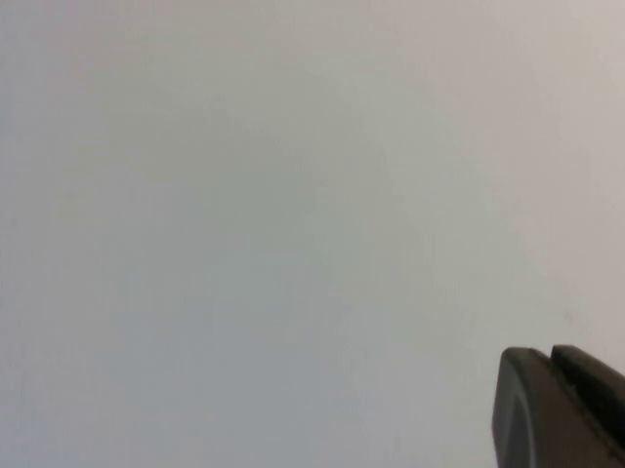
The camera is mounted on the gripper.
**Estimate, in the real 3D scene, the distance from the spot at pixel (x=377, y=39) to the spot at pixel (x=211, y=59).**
around 3.9 inches

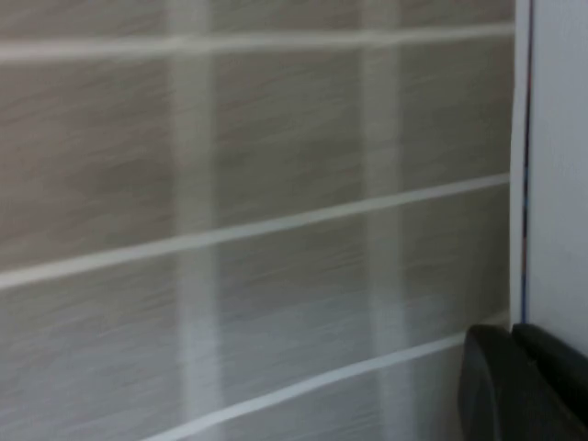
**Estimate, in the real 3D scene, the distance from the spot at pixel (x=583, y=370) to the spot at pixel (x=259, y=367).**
around 3.0 inches

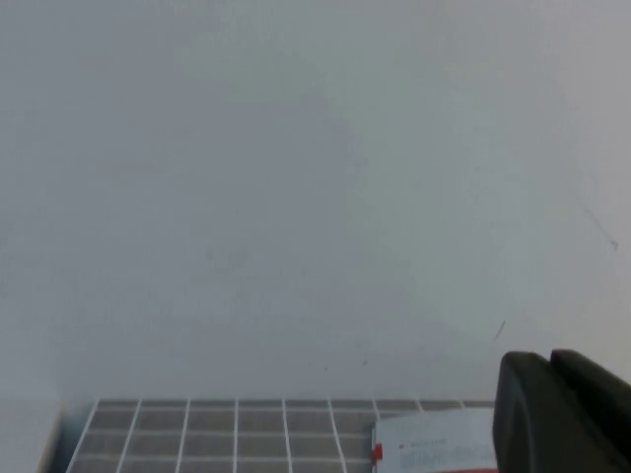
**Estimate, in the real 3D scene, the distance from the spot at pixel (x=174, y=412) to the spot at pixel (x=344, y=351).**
around 7.1 inches

